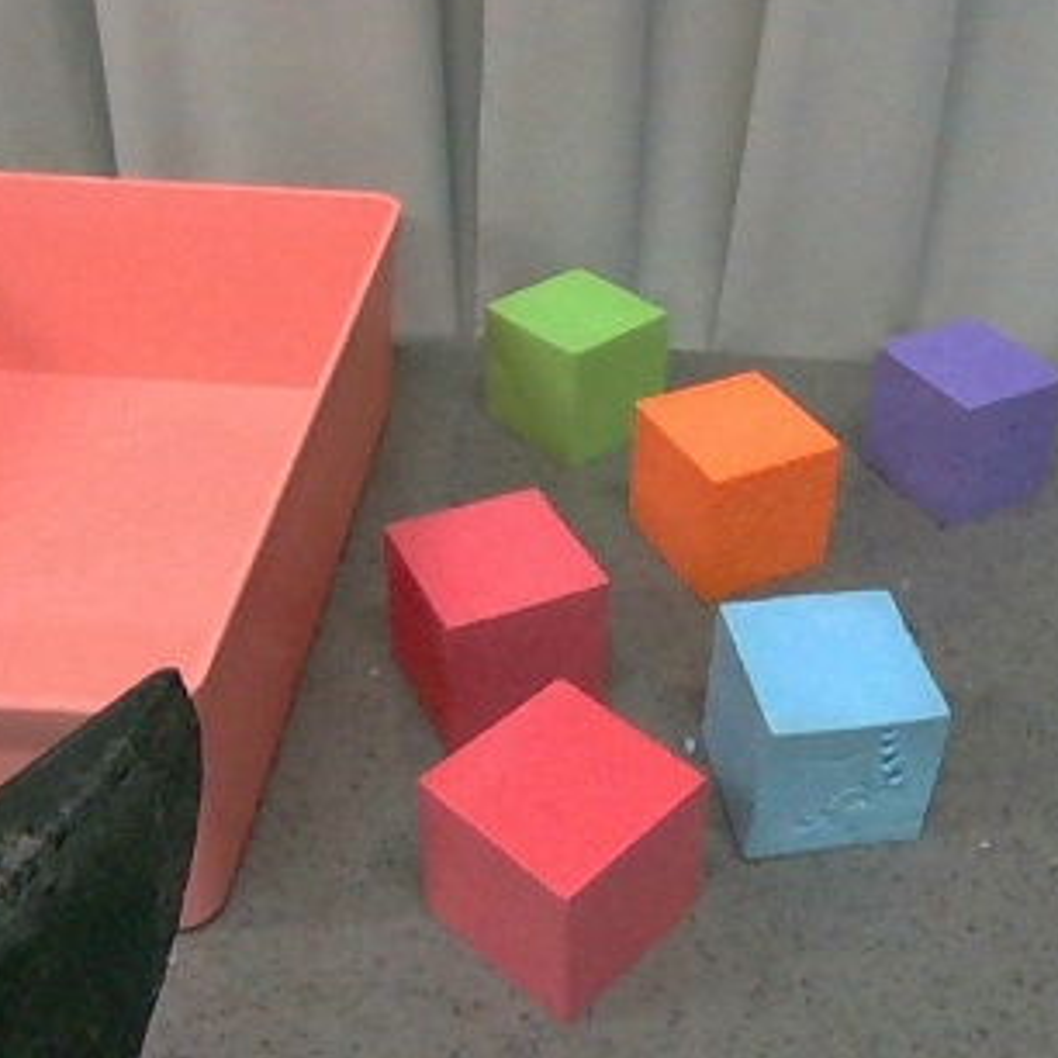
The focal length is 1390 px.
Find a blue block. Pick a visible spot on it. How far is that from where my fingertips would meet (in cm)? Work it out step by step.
Where the fingertips would meet: pixel (758, 764), depth: about 10.2 cm
Blue block: pixel (828, 710), depth: about 42.0 cm
Forward = object depth - fingertip depth = 42.0 - 10.2 = 31.8 cm
Right of the fingertips: about 4.9 cm
Down from the fingertips: about 5.1 cm
Straight-line distance = sqrt(forward^2 + right^2 + down^2) = sqrt(31.8^2 + 4.9^2 + 5.1^2) = 32.6 cm
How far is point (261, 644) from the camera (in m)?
0.419
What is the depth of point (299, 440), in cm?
45.3
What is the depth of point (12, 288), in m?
0.639
